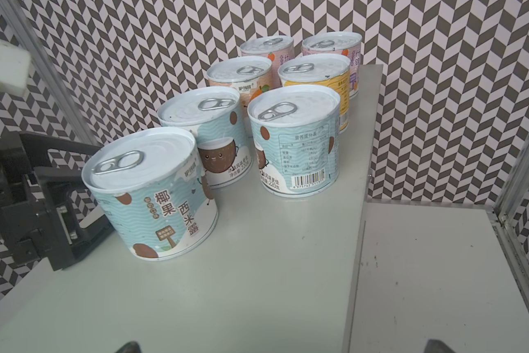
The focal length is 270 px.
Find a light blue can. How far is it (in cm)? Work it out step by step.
Position in the image: (294, 114)
Edge pixels: (291, 86), (308, 195)
Size in pixels = sqrt((308 - 291)^2 + (195 - 86)^2) = 110 px
Physical size: about 9.2 cm
Depth = focal length * physical size / size in pixels = 270 * 9.2 / 110 = 22.6 cm
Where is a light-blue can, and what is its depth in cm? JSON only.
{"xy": [143, 177], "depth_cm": 17.4}
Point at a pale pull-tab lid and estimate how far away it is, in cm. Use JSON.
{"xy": [111, 165], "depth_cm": 19.2}
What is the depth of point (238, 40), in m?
0.594
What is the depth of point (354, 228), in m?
0.199
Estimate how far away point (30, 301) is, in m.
0.194
